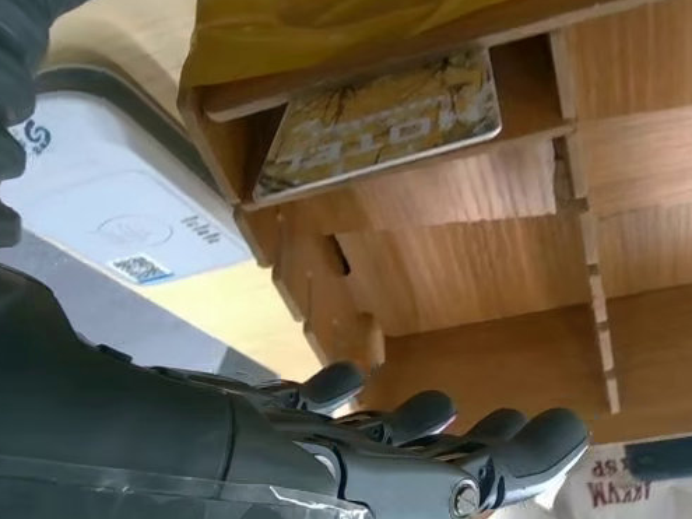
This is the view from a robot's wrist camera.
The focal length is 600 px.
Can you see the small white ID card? No.
